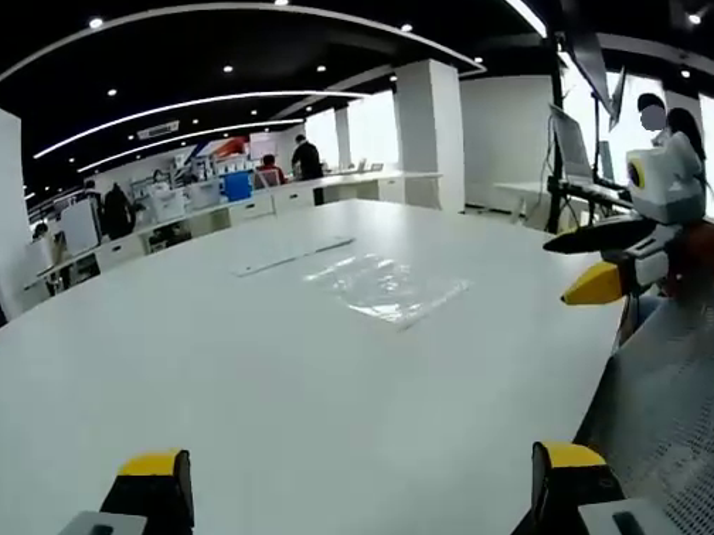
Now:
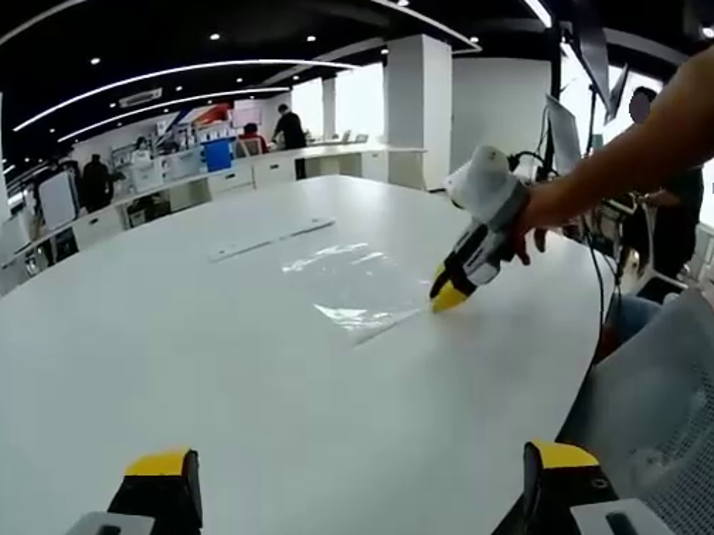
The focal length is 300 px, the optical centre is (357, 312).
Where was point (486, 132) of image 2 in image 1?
[497, 152]
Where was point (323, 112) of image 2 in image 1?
[338, 142]
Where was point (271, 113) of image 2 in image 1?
[287, 145]
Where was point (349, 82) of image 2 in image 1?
[361, 111]
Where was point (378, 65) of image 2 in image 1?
[388, 93]
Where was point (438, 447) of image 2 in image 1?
[463, 433]
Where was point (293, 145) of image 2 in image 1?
[311, 175]
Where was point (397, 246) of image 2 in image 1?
[416, 257]
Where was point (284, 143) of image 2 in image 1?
[301, 174]
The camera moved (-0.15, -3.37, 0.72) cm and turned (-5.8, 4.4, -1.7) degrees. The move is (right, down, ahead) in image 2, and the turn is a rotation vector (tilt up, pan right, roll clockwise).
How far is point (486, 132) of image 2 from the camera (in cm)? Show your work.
In image 1: (497, 152)
Lens distortion: too large to triangulate
Depth ≈ 405.5 cm
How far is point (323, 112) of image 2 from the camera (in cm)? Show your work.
In image 1: (338, 142)
Lens distortion: too large to triangulate
Depth ≈ 568.6 cm
